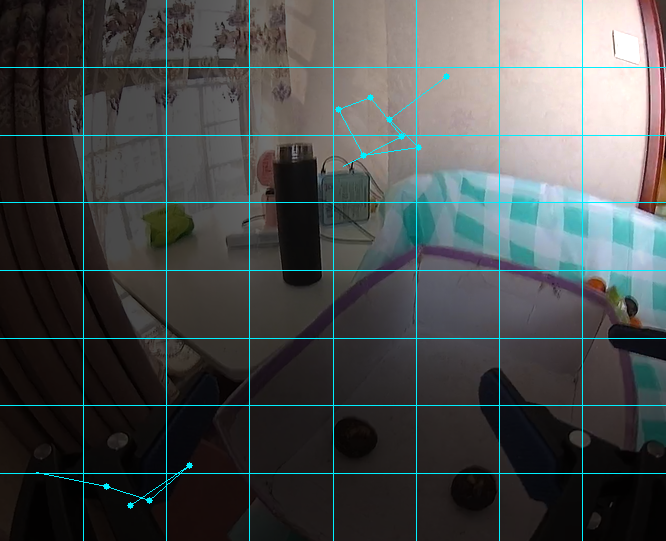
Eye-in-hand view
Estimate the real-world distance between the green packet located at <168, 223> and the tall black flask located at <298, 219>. 45 centimetres
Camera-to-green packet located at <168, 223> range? 72 centimetres
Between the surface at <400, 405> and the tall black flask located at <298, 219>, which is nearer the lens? the surface at <400, 405>
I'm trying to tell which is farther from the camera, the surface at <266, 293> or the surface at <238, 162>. the surface at <238, 162>
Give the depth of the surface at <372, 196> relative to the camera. 83 centimetres
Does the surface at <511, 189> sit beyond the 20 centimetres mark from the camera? yes
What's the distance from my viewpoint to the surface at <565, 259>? 48 centimetres
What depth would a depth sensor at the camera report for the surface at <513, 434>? 7 centimetres
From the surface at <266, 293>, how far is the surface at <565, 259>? 54 centimetres
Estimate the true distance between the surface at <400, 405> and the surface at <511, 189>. 48 centimetres
